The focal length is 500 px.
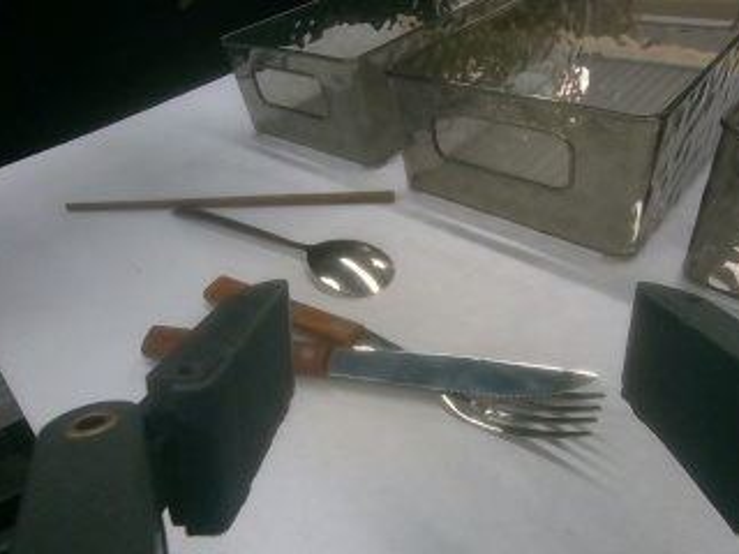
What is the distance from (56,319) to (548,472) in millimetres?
271

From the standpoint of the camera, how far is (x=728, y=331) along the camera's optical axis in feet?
0.241

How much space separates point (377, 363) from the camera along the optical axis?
21.1 centimetres

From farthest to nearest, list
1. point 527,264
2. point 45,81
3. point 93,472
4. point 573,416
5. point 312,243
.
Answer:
point 45,81 > point 312,243 > point 527,264 > point 573,416 > point 93,472

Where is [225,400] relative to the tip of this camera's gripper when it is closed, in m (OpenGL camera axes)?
(-0.037, -0.008, 0.044)

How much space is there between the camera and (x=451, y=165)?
28.5cm

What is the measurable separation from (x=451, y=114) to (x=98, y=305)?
0.224 metres

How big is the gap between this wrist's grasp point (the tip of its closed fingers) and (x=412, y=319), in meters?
0.130

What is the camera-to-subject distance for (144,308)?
28.8 cm

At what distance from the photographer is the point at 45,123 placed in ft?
3.356

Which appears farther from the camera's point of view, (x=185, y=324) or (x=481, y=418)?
(x=185, y=324)

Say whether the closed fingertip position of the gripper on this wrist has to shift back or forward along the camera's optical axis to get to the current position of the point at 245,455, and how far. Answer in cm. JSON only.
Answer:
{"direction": "back", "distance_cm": 3.7}

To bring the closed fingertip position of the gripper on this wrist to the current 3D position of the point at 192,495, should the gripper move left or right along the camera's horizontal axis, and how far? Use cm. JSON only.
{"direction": "left", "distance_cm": 4.2}

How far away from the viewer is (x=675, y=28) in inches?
15.05

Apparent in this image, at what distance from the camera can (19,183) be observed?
1.453 feet

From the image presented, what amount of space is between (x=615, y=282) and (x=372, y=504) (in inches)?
5.91

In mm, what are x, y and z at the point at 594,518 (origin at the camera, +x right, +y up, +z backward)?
(74, -79, -158)

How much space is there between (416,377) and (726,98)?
22.4cm

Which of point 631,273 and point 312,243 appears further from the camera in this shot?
point 312,243

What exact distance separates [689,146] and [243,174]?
0.295 meters

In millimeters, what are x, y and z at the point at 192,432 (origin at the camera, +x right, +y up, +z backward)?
(-22, -20, -64)

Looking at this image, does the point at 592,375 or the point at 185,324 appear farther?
the point at 185,324

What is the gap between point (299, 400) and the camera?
0.714 feet

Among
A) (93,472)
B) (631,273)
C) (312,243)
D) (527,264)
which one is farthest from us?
(312,243)

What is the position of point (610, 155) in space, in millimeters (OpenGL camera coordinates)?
(104, 52, -208)

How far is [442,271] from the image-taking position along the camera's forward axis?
262 millimetres

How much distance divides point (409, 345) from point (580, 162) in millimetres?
114
